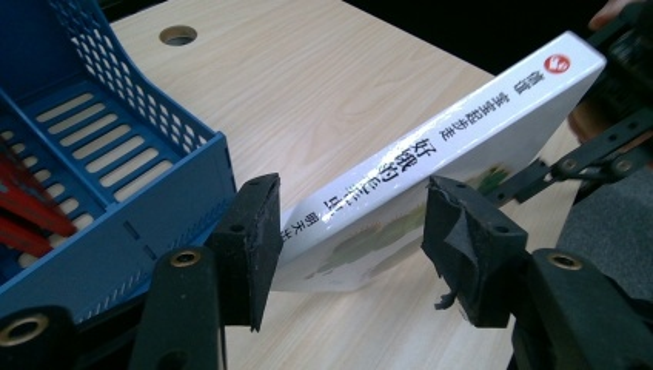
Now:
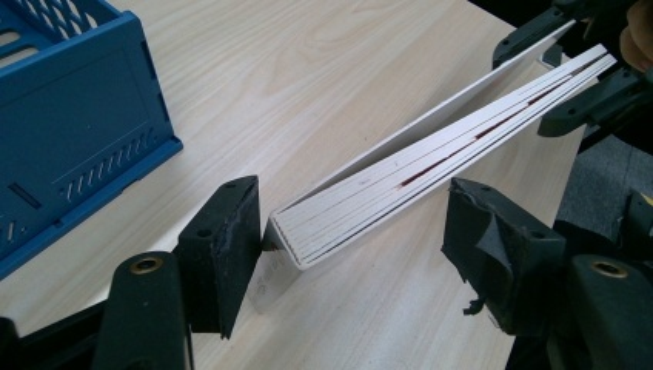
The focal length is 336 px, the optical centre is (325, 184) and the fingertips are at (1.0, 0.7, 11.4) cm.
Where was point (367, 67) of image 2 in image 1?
[387, 134]
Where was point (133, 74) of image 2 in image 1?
[217, 168]
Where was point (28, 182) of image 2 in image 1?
[153, 244]
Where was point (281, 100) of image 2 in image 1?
[317, 168]
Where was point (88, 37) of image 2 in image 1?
[197, 153]
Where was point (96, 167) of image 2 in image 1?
[189, 229]
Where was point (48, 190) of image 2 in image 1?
[162, 248]
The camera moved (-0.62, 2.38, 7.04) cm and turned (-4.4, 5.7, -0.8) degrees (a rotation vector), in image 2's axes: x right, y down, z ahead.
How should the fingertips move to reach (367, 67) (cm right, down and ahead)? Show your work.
Match in image 1: (387, 134)
Lens distortion: small
With the camera's turn undone = (387, 134) rotated by (4.4, -5.7, 0.8) degrees = (354, 109)
Parallax in y = 109 - 67 = 42 px
Pixels from centre = 109 - 184 = -75 px
Depth = (focal length · move down - pixels from centre · move ahead) / parallax = (336 · 2.38 - (-75) · 7.04) / 42 = (799.68 - (-528)) / 42 = 1327.68 / 42 = 31.6 cm
Right of the camera ≈ 3.9 cm
Down from the camera ≈ -11.2 cm
From the fingertips = (right, down, depth) - fingertips = (3.9, -11.2, 31.6) - (1.0, 0.7, 11.4) = (2.9, -11.9, 20.2) cm
Between the fingers? no
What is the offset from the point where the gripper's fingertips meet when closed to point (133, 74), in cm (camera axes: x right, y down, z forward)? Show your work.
Match in image 1: (217, 168)
Lens distortion: small
With the camera's turn undone = (217, 168) rotated by (4.4, -5.7, 0.8) degrees = (178, 139)
Parallax in y = 139 - 74 = 65 px
Pixels from centre = 139 - 184 = -45 px
Depth = (focal length · move down - pixels from centre · move ahead) / parallax = (336 · 2.38 - (-45) · 7.04) / 65 = (799.68 - (-316.8)) / 65 = 1116.48 / 65 = 17.2 cm
Right of the camera ≈ -10.0 cm
Down from the camera ≈ -5.7 cm
From the fingertips = (right, down, depth) - fingertips = (-10.0, -5.7, 17.2) - (1.0, 0.7, 11.4) = (-11.0, -6.4, 5.8) cm
Between the fingers? no
